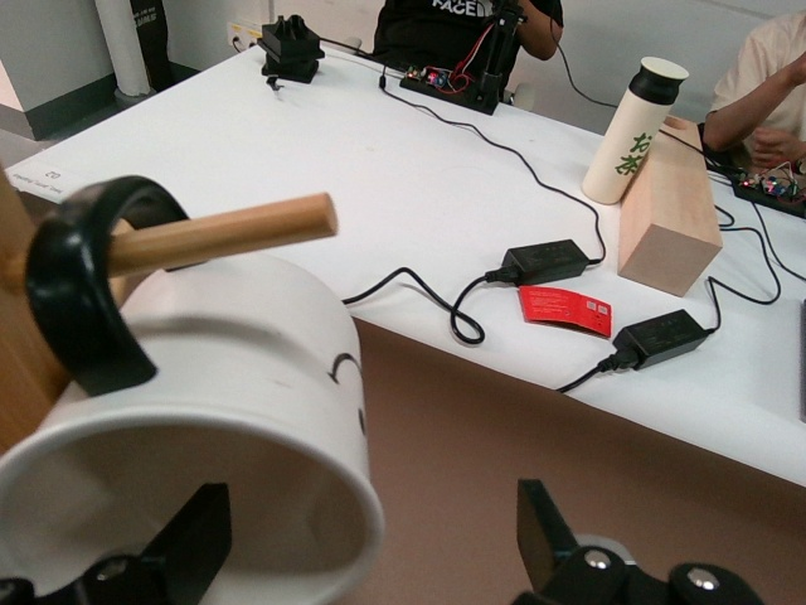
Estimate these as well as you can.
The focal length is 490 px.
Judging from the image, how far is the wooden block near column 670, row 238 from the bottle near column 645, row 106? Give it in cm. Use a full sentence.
distance from the wooden block near column 670, row 238 to the bottle near column 645, row 106 is roughly 21.0 centimetres
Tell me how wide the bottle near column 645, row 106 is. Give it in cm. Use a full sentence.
The bottle near column 645, row 106 is roughly 6.4 centimetres across.
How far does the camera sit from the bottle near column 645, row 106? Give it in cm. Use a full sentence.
The distance between the lens and the bottle near column 645, row 106 is 68.5 centimetres.
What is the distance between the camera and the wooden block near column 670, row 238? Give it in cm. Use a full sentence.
The camera is separated from the wooden block near column 670, row 238 by 61.3 centimetres.
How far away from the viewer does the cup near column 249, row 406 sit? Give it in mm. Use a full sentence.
The camera sees the cup near column 249, row 406 at a depth of 108 millimetres.
